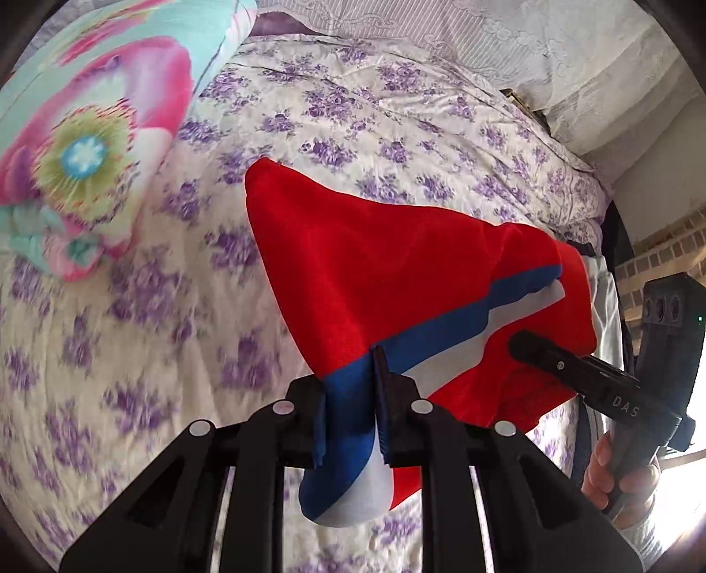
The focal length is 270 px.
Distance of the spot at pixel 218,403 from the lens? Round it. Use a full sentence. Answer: The spot at pixel 218,403 has a depth from the camera of 18 centimetres.
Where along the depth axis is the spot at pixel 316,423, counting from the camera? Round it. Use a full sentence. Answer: In camera coordinates, the spot at pixel 316,423 has a depth of 7 centimetres.
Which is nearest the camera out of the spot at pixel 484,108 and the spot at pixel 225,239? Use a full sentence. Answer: In this photo, of the spot at pixel 484,108 and the spot at pixel 225,239, the one closer to the camera is the spot at pixel 225,239.
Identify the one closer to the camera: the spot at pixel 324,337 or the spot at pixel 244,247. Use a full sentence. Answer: Of the spot at pixel 324,337 and the spot at pixel 244,247, nearest the camera position is the spot at pixel 324,337.
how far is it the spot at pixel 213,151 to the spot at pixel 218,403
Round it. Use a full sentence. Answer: Taking depth into account, the spot at pixel 213,151 and the spot at pixel 218,403 are 25 centimetres apart.
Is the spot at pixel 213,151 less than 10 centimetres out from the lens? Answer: no
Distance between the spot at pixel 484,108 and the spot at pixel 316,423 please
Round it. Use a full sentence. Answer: The distance from the spot at pixel 484,108 to the spot at pixel 316,423 is 51 centimetres.
